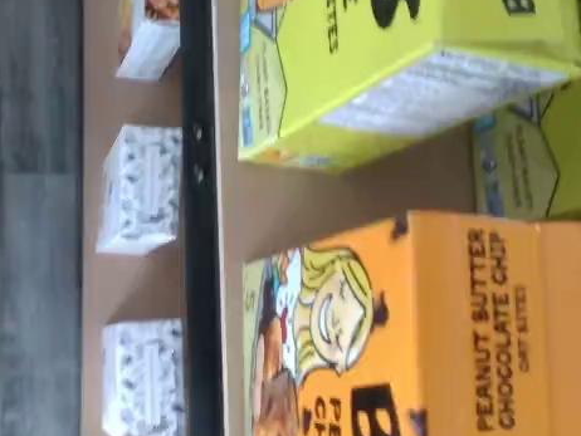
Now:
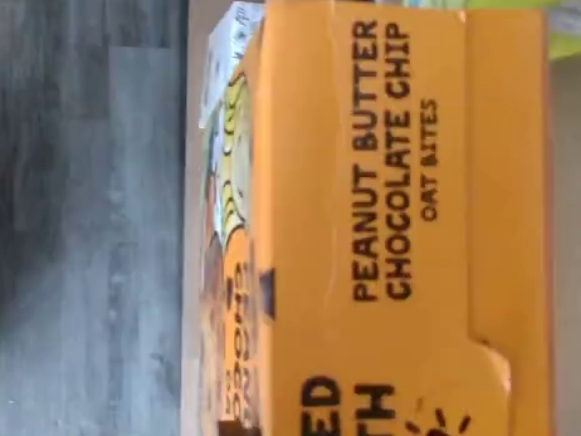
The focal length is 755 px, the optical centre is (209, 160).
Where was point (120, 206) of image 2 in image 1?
[14, 338]
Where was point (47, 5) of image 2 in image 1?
out of view
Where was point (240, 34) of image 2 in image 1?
[129, 156]
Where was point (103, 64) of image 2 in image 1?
out of view
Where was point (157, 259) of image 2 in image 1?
[54, 392]
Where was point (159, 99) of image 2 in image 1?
[55, 225]
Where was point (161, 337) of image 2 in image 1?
out of view
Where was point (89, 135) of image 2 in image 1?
out of view
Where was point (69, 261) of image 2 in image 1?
out of view
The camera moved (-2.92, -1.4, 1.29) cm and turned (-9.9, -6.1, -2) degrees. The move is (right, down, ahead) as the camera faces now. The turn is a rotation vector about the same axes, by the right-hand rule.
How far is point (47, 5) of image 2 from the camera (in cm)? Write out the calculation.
In image 1: out of view, so can't triangulate
Depth ≈ 101.8 cm
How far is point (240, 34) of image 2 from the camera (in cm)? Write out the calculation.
In image 1: (129, 156)
Lens distortion: small
Without the rotation = (129, 156) rotated by (9.9, 6.1, 2) degrees = (212, 23)
Disparity in x = 212 - 240 = -28 px
Pixels from centre = 212 - 209 = 3 px
Depth = (focal length * move right - pixels from centre * move ahead) / disparity = (755 * (-2.92) - 3 * 1.29) / (-28) = (-2204.6 - 3.87) / (-28) = -2208.47 / (-28) = 78.9 cm
